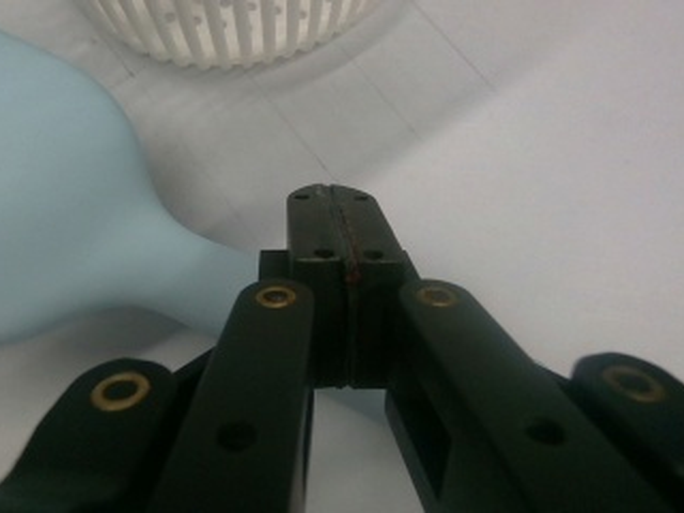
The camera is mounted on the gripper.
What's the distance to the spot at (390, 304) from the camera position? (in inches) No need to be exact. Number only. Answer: 3
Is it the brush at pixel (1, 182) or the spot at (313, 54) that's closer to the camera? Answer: brush at pixel (1, 182)
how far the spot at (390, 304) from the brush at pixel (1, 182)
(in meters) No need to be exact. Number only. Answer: 0.09
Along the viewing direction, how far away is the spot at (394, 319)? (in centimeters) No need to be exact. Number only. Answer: 8
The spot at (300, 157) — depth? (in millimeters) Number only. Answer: 143
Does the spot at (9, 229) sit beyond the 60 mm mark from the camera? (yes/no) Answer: Yes.
